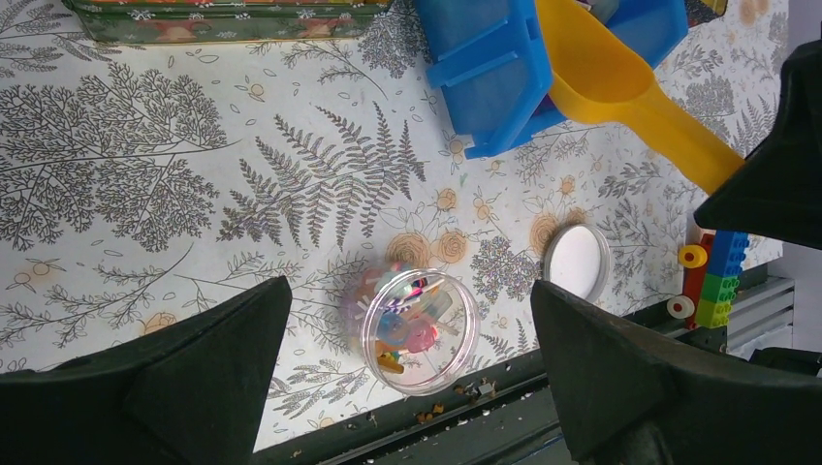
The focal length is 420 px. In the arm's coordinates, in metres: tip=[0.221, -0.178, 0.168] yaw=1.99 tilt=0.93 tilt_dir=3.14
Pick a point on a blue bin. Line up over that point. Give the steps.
Blue bin: pixel (489, 72)
Spot straight below the gripper: (299, 252)
Error right in the picture ≈ 0.101 m
Error up in the picture ≈ 0.117 m
Picture right, in the arm's axes = (cos(yaw), sin(yaw)) = (cos(1.99), sin(1.99)) = (-0.407, 0.913)
Picture up, in the arm's axes = (-sin(yaw), cos(yaw)) = (-0.913, -0.407)
Move = error right × picture right + error up × picture up = 0.101 × (-0.407, 0.913) + 0.117 × (-0.913, -0.407) = (-0.148, 0.045) m
Target = tip + move = (0.221, -0.178) + (-0.148, 0.045) = (0.073, -0.133) m
Distance to move = √((-0.148)² + 0.045²) = 0.155 m
Lined up to begin with (within 0.02 m)? 0.155 ≥ 0.02, so no
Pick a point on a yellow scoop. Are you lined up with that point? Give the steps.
Yellow scoop: pixel (606, 89)
Spot straight below the gripper: (299, 252)
Error right in the picture ≈ 0.175 m
Error up in the picture ≈ 0.109 m
Picture right, in the arm's axes = (cos(yaw), sin(yaw)) = (cos(1.99), sin(1.99)) = (-0.407, 0.913)
Picture up, in the arm's axes = (-sin(yaw), cos(yaw)) = (-0.913, -0.407)
Move = error right × picture right + error up × picture up = 0.175 × (-0.407, 0.913) + 0.109 × (-0.913, -0.407) = (-0.171, 0.115) m
Target = tip + move = (0.221, -0.178) + (-0.171, 0.115) = (0.050, -0.063) m
Distance to move = √((-0.171)² + 0.115²) = 0.206 m
Lined up (within 0.02 m)? 0.206 ≥ 0.02, so no
